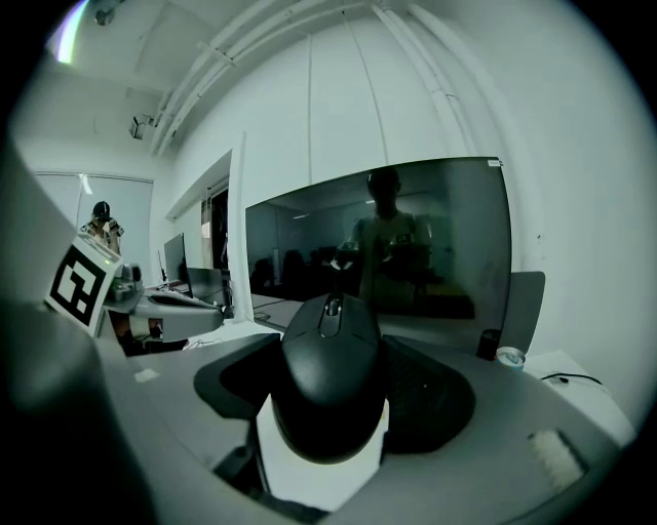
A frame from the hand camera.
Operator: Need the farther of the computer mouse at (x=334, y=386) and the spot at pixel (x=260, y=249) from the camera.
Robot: spot at pixel (x=260, y=249)
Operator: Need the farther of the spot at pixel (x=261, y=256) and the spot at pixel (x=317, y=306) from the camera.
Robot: spot at pixel (x=261, y=256)
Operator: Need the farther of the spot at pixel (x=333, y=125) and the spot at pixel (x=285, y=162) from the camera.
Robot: spot at pixel (x=285, y=162)
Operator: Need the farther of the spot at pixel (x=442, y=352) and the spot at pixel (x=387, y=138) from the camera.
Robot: spot at pixel (x=387, y=138)
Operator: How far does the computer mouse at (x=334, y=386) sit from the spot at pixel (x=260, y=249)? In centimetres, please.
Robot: 40
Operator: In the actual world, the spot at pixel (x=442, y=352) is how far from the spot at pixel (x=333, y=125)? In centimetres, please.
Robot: 74
